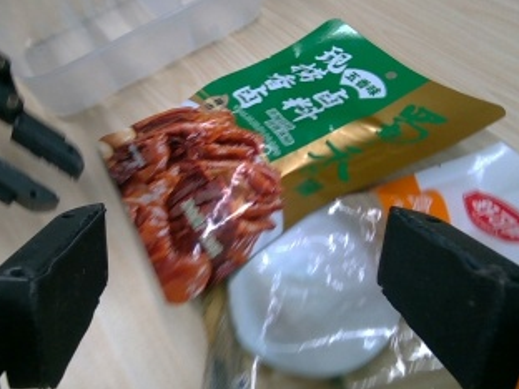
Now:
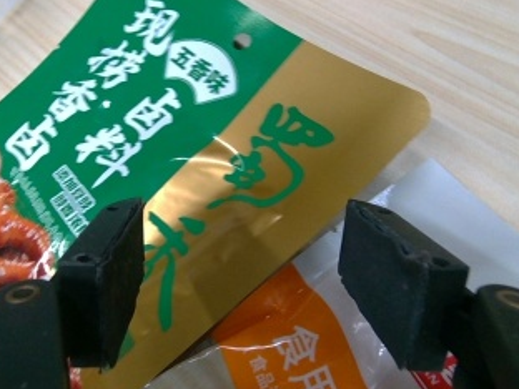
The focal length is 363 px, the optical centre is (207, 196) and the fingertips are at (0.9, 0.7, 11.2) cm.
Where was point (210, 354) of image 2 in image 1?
[371, 195]
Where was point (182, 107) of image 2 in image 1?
[349, 98]
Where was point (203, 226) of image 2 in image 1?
[363, 149]
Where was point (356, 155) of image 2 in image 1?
[461, 128]
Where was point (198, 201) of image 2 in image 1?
[358, 141]
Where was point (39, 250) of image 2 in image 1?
[255, 142]
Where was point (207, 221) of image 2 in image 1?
[365, 148]
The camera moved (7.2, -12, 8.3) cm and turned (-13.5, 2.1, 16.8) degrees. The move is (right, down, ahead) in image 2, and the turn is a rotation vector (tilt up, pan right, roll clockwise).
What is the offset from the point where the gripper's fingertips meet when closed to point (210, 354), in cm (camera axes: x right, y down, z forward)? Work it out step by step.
Same point in image 1: (371, 195)
Lens distortion: small
Corrected for the turn = (371, 195) rotated by (13.5, -2.1, -16.8) degrees = (342, 62)
Shift in y = 62 - 354 = -292 px
Pixels from centre = 62 - 196 = -134 px
Depth = (focal length * move down - pixels from centre * move ahead) / shift = (363 * (-12) - (-134) * 8.3) / (-292) = (-4356 - (-1112.2)) / (-292) = -3243.8 / (-292) = 11.1 cm
Right of the camera = (x - centre x) * depth / focal length = (210 - 207) * 11.1 / 363 = 0.1 cm
Down from the camera = (y - centre y) * depth / focal length = (354 - 196) * 11.1 / 363 = 4.8 cm
Offset = (right, down, depth) - fingertips = (0.1, 4.8, 11.1) - (0.9, 0.7, 11.2) = (-0.8, 4.1, -0.1) cm
Would the fingertips close on that exact spot? no
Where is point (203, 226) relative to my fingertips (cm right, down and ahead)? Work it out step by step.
Same point in image 1: (363, 149)
Lens distortion: small
Corrected for the turn = (363, 149) rotated by (13.5, -2.1, -16.8) degrees = (324, 15)
Shift in y = 15 - 226 = -211 px
Pixels from centre = 15 - 196 = -181 px
Depth = (focal length * move down - pixels from centre * move ahead) / shift = (363 * (-12) - (-181) * 8.3) / (-211) = (-4356 - (-1502.3)) / (-211) = -2853.7 / (-211) = 13.5 cm
Right of the camera = (x - centre x) * depth / focal length = (203 - 207) * 13.5 / 363 = -0.1 cm
Down from the camera = (y - centre y) * depth / focal length = (226 - 196) * 13.5 / 363 = 1.1 cm
Offset = (right, down, depth) - fingertips = (-0.1, 1.1, 13.5) - (0.9, 0.7, 11.2) = (-1.0, 0.4, 2.3) cm
Would the fingertips close on that exact spot? no
